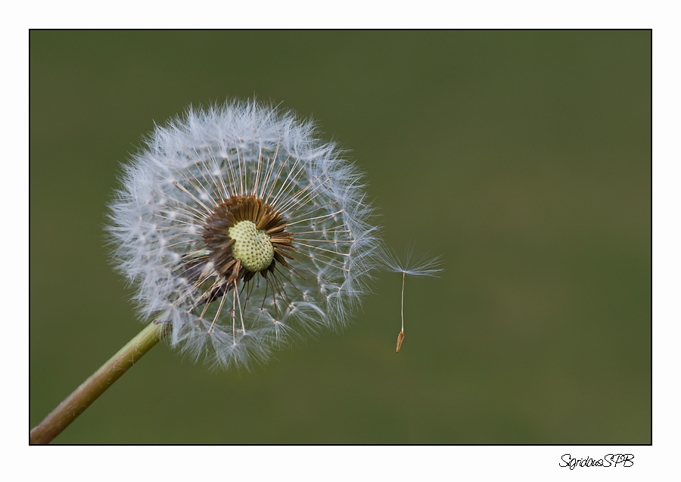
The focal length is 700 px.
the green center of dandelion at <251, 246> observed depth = 11.7cm
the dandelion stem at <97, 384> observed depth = 11.1cm
